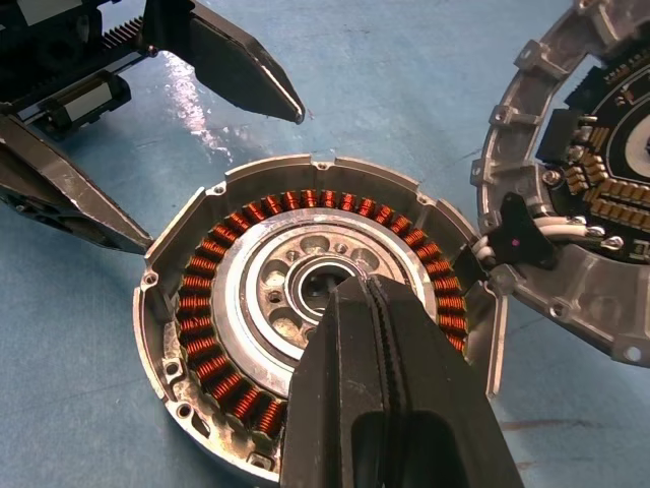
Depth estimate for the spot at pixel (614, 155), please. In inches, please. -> Looks like 3.7 in.
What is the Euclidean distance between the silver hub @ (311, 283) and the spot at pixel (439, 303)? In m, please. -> approx 0.037 m
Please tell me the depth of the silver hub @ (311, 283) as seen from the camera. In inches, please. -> Roughly 4.6 in.
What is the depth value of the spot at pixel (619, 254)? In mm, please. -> I'd say 89 mm.
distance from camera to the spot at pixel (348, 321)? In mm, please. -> It's 74 mm away.
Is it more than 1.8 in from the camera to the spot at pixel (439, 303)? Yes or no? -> Yes.
